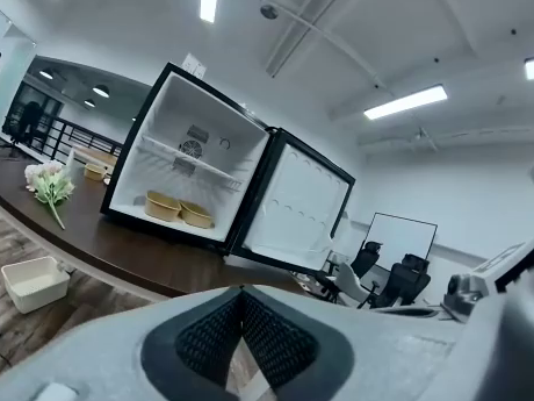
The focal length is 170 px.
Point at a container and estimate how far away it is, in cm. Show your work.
Position in the image: (163, 207)
Edges: (145, 201), (178, 212)
Span in the image = √((178 - 145)² + (212 - 201)²) = 35 px
Actual span ≈ 10.5 cm
Depth = focal length · actual span / span in the image = 170 · 10.5 / 35 = 51.0 cm
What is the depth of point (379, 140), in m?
3.097
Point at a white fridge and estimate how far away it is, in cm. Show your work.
Position in the image: (274, 197)
Edges: (202, 246), (263, 123)
Span in the image = √((263 - 202)² + (246 - 123)²) = 137 px
Actual span ≈ 47.3 cm
Depth = focal length · actual span / span in the image = 170 · 47.3 / 137 = 58.7 cm
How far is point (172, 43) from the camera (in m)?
2.450
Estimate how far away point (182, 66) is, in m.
0.518
